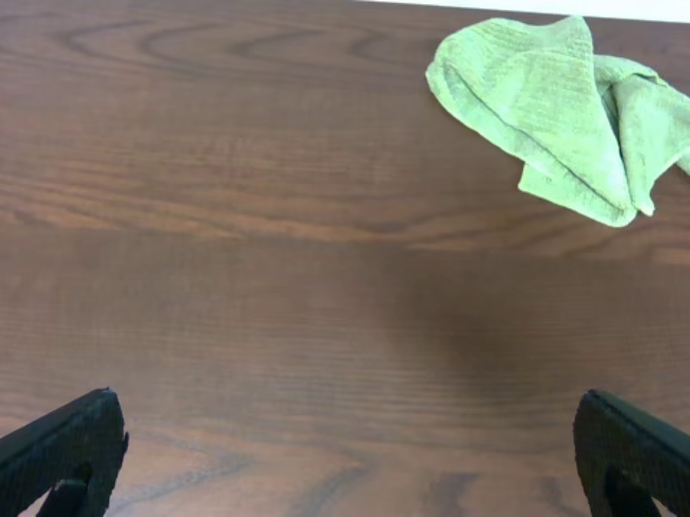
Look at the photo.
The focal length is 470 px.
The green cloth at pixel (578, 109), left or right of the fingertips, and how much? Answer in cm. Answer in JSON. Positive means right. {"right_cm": 21.4}
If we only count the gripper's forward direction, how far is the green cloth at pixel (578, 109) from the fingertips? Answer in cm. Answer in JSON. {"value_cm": 37.2}
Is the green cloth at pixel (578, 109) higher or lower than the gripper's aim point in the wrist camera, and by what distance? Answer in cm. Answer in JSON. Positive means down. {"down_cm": -1.7}
